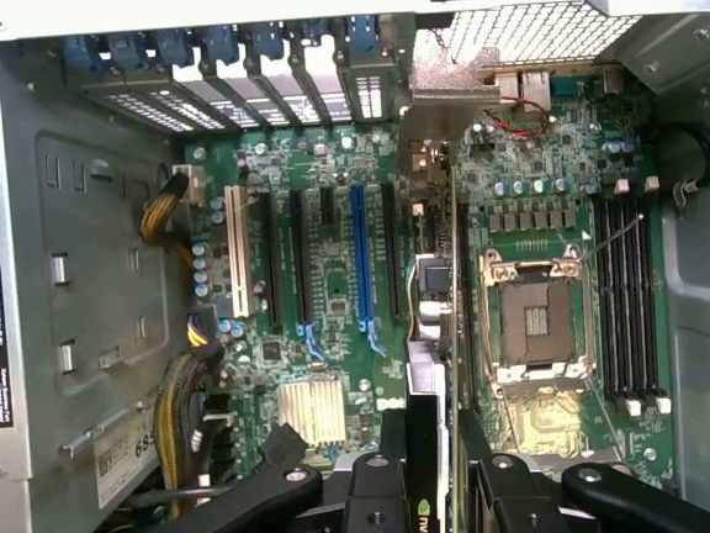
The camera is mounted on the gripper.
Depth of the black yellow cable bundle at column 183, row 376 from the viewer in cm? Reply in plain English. In this image, the depth of the black yellow cable bundle at column 183, row 376 is roughly 25 cm.
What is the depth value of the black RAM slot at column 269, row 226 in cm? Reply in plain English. The black RAM slot at column 269, row 226 is at a depth of 32 cm.
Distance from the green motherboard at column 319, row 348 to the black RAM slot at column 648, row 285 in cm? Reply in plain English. The black RAM slot at column 648, row 285 and the green motherboard at column 319, row 348 are 23 cm apart.
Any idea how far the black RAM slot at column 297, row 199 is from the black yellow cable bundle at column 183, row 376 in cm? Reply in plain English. Straight-line distance, the black RAM slot at column 297, row 199 to the black yellow cable bundle at column 183, row 376: 13 cm.
